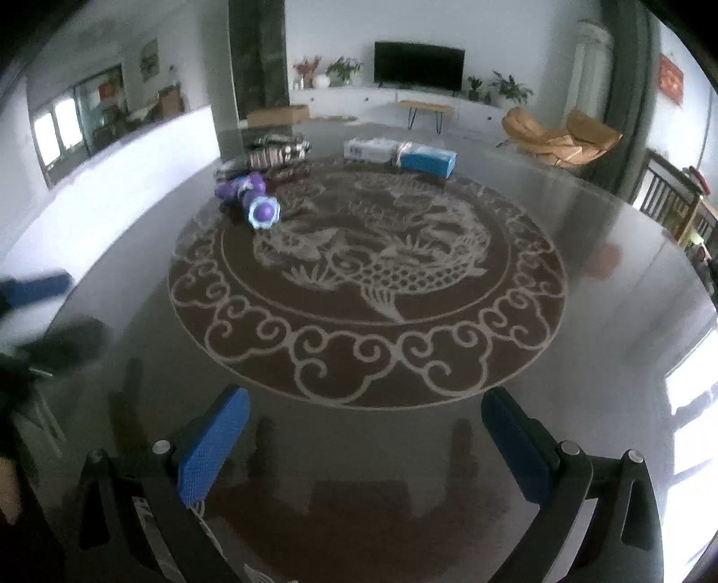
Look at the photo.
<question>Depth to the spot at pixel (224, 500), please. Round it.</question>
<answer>~9 cm</answer>
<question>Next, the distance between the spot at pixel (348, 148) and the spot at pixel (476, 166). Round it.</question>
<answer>~18 cm</answer>
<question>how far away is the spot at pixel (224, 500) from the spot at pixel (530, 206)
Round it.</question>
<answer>~37 cm</answer>
